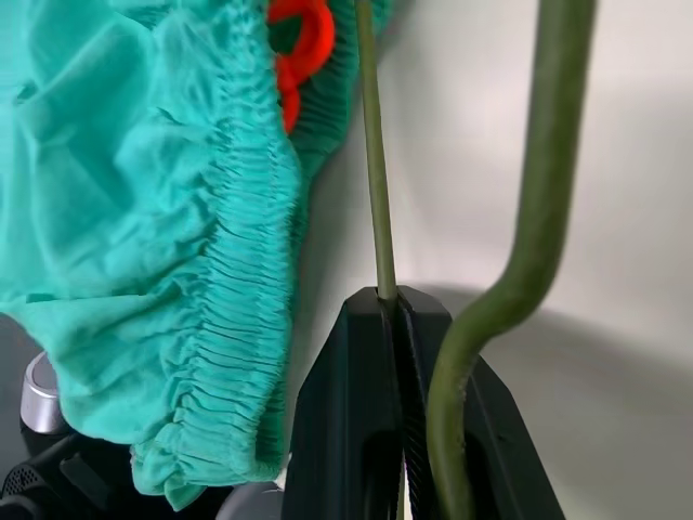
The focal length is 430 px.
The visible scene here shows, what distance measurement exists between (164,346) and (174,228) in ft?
0.094

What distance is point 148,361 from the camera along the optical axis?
0.103 metres

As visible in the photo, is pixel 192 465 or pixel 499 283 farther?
pixel 192 465

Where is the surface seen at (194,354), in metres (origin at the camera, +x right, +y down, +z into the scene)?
(-0.035, 0.022, 0.099)

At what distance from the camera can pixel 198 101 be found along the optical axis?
91 millimetres

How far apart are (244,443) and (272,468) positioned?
12 mm

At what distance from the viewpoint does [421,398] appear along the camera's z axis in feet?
0.210

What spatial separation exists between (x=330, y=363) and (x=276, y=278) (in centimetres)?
3.5

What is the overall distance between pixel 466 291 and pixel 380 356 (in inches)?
1.54

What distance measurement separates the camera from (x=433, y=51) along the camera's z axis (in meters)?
0.097

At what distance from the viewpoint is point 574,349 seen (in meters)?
0.087

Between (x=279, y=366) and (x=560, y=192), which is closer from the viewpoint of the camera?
(x=560, y=192)

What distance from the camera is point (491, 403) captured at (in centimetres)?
6.4

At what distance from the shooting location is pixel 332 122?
4.09 inches

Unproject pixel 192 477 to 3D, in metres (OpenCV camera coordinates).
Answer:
(-0.038, 0.055, 0.106)

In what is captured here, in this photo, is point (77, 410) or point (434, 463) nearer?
point (434, 463)

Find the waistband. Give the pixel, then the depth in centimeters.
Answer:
(234, 271), 9.7 centimeters

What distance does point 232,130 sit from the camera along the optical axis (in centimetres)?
9.2

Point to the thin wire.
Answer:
(373,163)
